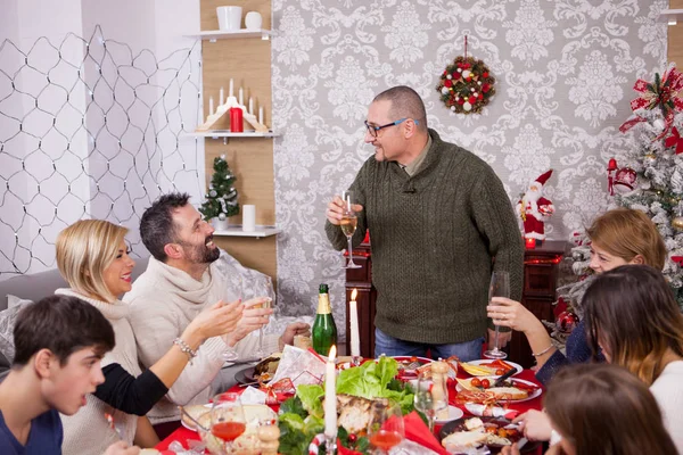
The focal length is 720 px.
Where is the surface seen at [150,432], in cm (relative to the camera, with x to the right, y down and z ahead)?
(-60, 65, 227)

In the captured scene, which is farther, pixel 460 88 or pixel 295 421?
pixel 460 88

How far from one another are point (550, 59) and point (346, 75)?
133 centimetres

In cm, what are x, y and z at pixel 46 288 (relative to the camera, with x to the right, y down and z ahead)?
(-144, 30, 353)

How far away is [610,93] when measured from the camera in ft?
14.7

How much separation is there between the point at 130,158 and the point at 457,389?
130 inches

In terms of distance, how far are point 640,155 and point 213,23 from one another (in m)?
2.98

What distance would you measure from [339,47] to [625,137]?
1.94 m

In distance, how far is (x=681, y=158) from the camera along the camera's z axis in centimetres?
373

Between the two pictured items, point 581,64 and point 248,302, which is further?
point 581,64

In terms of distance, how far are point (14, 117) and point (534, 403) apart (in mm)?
3442

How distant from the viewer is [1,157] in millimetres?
4152

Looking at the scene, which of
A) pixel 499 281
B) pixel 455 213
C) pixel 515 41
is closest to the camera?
pixel 499 281

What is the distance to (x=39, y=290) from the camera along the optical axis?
3471mm

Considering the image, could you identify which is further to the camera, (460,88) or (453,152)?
(460,88)

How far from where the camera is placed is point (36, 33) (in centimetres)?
429

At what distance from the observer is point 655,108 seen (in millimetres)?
3873

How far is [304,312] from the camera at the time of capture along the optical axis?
5.23m

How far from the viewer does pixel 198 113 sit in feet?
17.1

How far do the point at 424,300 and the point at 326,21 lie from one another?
2.71 metres

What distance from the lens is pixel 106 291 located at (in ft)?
7.18

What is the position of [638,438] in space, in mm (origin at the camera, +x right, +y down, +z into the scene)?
(518, 369, 1262)

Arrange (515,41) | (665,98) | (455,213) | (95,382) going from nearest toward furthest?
(95,382), (455,213), (665,98), (515,41)
